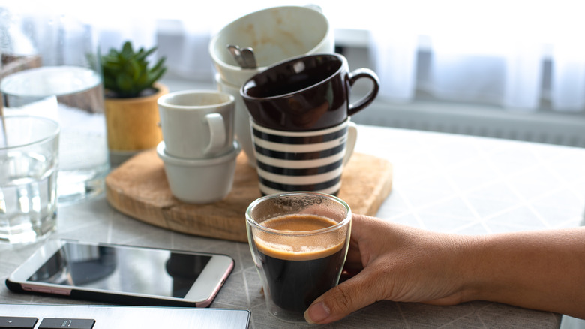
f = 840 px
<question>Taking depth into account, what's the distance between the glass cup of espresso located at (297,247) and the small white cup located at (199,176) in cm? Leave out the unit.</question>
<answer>18.2</answer>
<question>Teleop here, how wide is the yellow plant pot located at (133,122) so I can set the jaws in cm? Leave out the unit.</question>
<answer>7.1</answer>
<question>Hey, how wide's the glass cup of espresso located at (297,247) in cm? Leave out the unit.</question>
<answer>7.1</answer>
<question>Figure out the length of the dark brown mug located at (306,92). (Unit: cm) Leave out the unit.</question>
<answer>11.2</answer>
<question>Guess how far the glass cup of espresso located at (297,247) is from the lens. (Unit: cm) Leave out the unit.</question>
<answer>59.1</answer>
